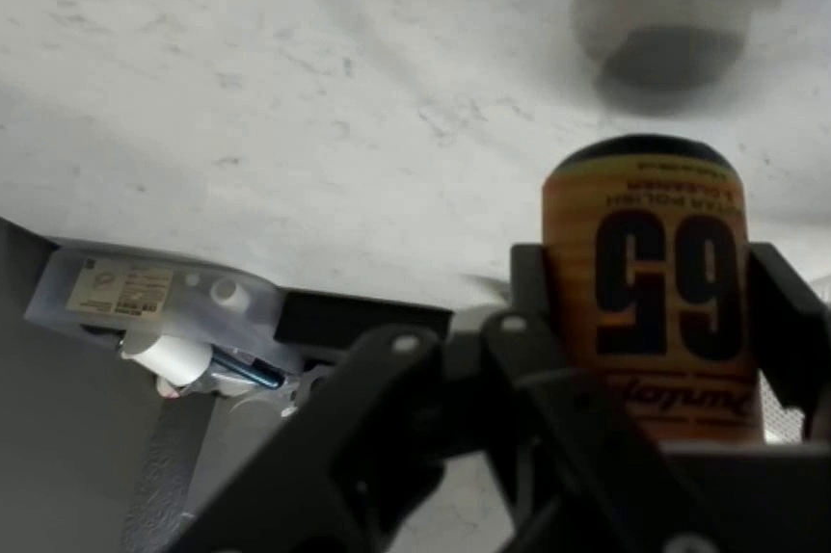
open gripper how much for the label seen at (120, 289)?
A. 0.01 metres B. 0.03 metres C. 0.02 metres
B.
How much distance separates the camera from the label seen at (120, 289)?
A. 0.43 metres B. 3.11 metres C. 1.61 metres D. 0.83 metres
A.
